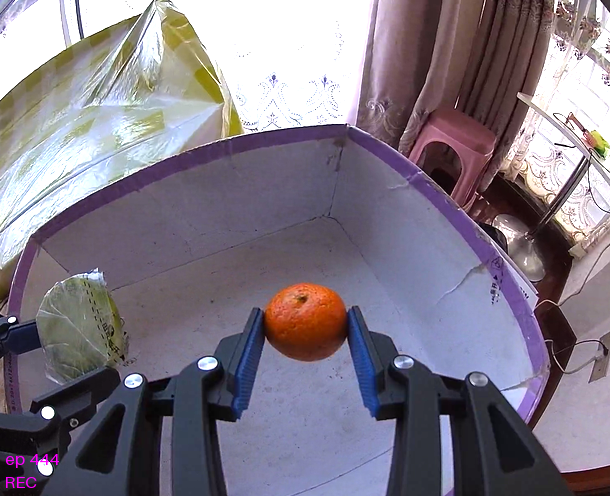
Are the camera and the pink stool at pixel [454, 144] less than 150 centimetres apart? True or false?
true
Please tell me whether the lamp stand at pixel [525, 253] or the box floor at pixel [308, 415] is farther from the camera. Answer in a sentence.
The lamp stand is further.
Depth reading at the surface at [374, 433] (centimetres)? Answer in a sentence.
It's 15.8 centimetres away.
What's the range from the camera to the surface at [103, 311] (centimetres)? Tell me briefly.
Depth: 9.6 centimetres.
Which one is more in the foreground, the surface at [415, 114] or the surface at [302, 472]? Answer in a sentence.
That would be the surface at [302, 472].
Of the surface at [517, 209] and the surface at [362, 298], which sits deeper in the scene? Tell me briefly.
the surface at [517, 209]
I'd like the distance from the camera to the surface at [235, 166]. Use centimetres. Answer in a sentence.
I'd say 19.3 centimetres.
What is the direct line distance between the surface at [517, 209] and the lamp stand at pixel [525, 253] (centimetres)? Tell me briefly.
Approximately 33.9 centimetres.
